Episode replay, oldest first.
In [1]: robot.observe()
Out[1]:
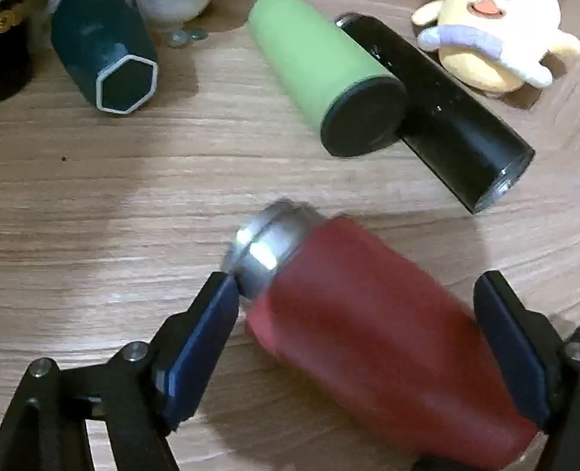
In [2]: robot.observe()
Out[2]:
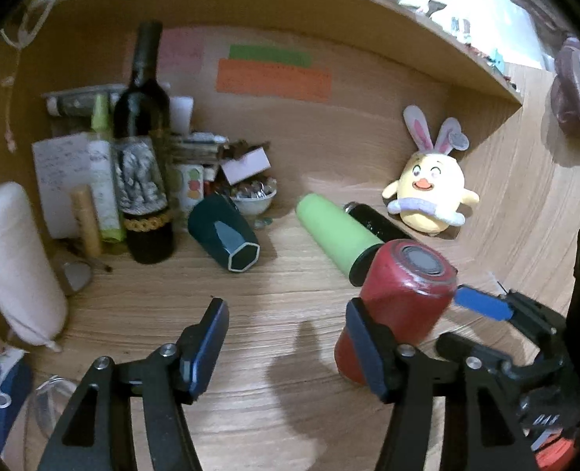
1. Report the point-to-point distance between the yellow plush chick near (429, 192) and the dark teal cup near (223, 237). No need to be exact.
About 39 cm.
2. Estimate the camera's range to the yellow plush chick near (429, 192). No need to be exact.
Approximately 41 cm.
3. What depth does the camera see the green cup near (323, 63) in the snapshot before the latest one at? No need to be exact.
Roughly 22 cm from the viewpoint.
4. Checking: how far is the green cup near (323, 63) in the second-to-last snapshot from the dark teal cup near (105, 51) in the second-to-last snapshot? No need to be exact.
14 cm
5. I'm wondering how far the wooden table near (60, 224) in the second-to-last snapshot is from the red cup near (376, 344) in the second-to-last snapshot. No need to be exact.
I get 16 cm.
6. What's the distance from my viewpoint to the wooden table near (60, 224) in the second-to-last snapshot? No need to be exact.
Somewhere near 16 cm.
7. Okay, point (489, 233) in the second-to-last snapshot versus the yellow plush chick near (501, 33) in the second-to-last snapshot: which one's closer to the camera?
The closer one is point (489, 233) in the second-to-last snapshot.
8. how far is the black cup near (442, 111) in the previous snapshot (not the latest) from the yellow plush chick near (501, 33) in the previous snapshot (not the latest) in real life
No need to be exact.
Roughly 20 cm in a straight line.
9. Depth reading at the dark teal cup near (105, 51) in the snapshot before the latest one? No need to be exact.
It's roughly 18 cm from the lens.
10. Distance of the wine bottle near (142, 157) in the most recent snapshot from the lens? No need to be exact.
Depth: 21 cm.
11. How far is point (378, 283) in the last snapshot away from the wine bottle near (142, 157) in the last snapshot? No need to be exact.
That's roughly 24 cm.
